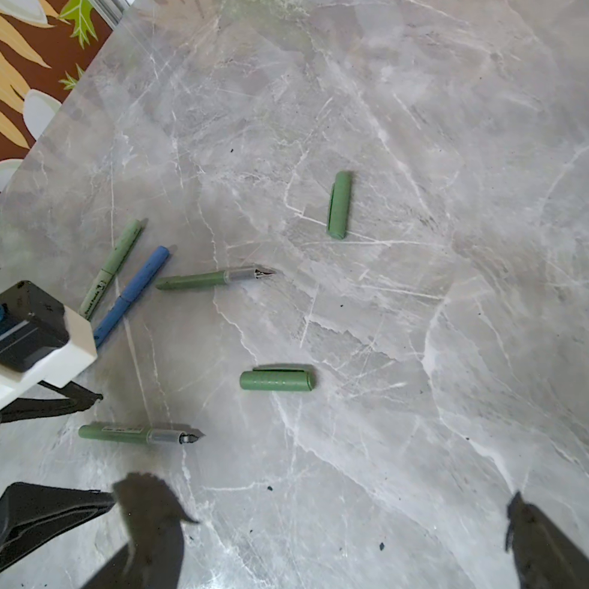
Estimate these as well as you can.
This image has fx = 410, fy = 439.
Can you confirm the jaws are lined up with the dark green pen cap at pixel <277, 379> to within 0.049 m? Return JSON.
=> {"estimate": false}
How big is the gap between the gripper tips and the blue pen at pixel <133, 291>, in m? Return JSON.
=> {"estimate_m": 0.356}
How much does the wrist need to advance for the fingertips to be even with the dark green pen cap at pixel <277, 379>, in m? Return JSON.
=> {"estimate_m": 0.175}
